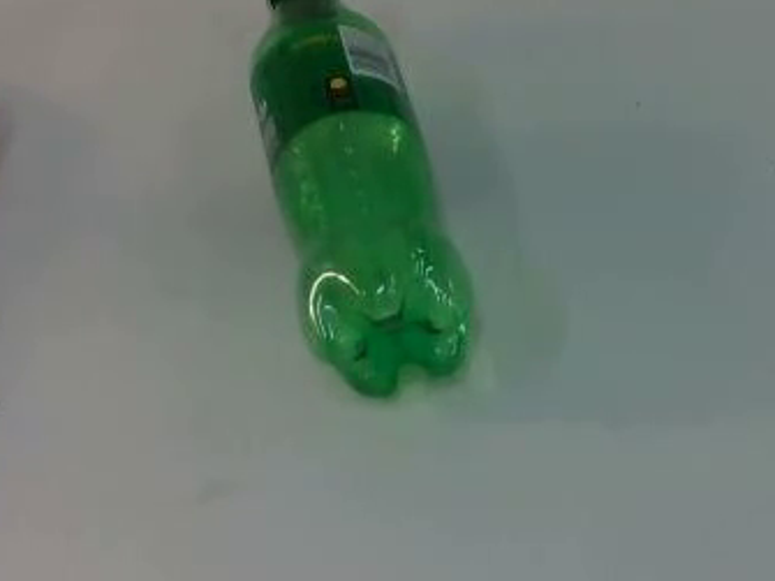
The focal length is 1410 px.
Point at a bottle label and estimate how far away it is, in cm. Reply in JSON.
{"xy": [334, 68], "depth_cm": 52.9}
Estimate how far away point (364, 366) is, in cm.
49.8
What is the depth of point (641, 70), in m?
0.64
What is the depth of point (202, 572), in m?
0.47
